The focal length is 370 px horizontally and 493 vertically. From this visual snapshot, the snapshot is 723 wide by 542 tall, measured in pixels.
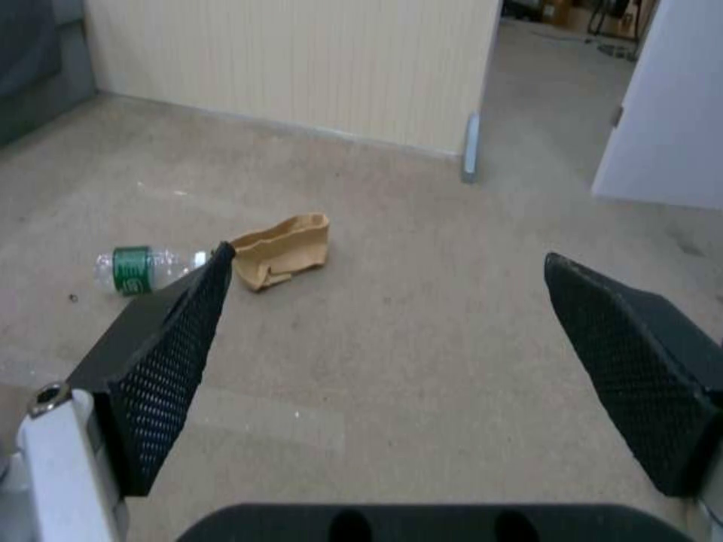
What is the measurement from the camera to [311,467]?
0.468m

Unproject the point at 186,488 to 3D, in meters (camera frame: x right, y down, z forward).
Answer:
(-0.210, 0.192, 0.436)

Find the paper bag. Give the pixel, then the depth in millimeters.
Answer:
(284, 248), 688 millimeters

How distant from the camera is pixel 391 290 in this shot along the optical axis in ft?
2.341

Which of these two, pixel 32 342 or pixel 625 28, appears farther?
pixel 625 28

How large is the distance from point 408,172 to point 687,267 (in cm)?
70.4

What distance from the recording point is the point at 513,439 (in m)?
0.523

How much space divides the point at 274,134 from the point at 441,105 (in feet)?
1.693

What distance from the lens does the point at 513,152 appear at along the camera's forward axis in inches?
49.48

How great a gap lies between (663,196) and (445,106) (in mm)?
674

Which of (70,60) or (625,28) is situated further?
(625,28)

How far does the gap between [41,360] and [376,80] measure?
0.927 meters

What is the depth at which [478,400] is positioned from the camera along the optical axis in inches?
22.11

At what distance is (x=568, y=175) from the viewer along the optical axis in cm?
116.8

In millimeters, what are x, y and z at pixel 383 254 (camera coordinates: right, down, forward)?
(43, -31, 787)

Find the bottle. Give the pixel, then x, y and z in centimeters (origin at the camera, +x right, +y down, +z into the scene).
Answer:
(143, 269), at (-36.9, -0.4, 61.5)

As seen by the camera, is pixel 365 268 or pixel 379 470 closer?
pixel 379 470

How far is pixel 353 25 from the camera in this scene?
1.044 meters

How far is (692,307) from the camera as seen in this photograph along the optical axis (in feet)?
2.549
